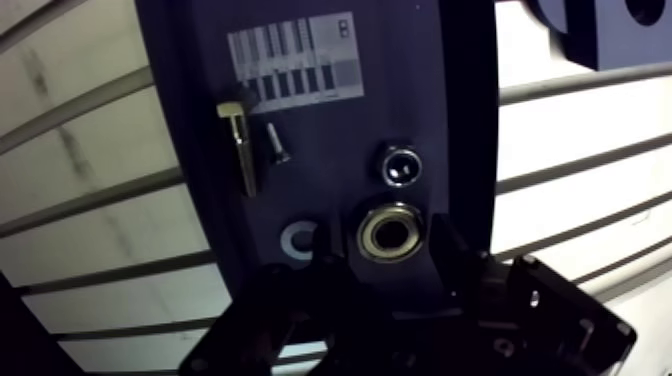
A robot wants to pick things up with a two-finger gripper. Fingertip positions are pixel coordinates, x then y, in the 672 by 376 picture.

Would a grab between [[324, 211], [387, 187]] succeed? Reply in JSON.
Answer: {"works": false, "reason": "finger_hits_object"}

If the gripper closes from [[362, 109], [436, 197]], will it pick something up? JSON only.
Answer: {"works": true}

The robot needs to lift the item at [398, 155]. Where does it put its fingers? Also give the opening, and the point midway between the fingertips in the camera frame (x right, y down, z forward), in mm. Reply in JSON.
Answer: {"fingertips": [[356, 182], [436, 139]], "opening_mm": 41, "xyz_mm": [33, -14, 167]}

